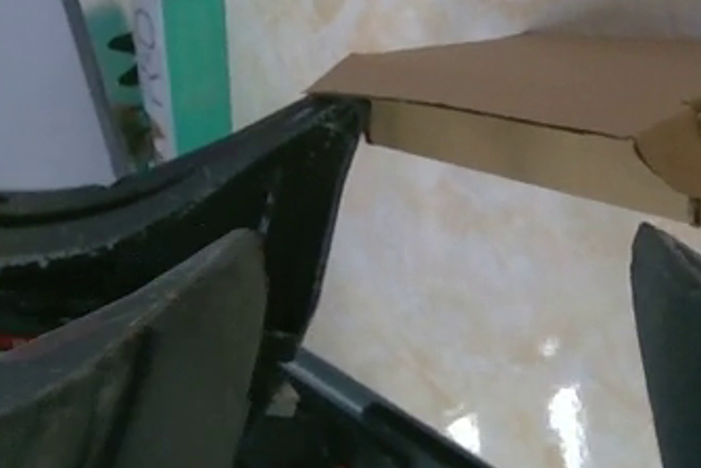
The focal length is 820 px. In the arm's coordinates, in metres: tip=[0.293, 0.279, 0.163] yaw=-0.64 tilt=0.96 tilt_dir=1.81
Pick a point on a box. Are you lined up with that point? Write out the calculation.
Box: at (660, 126)
Where the gripper would land if it went straight down: (631, 170)
Gap right in the image ≈ 0.004 m
Gap up in the image ≈ 0.011 m
Image right, in the arm's axes = (cos(yaw), sin(yaw)) = (cos(-0.64), sin(-0.64)) = (0.802, -0.597)
Image up, in the arm's axes = (-sin(yaw), cos(yaw)) = (0.597, 0.802)
Move = gap right × image right + gap up × image up = 0.004 × (0.802, -0.597) + 0.011 × (0.597, 0.802) = (0.010, 0.006) m
New position = tip + move = (0.293, 0.279) + (0.010, 0.006) = (0.303, 0.285) m
Distance to move = √(0.010² + 0.006²) = 0.012 m
Lined up (within 0.02 m)? 0.012 < 0.02, so yes
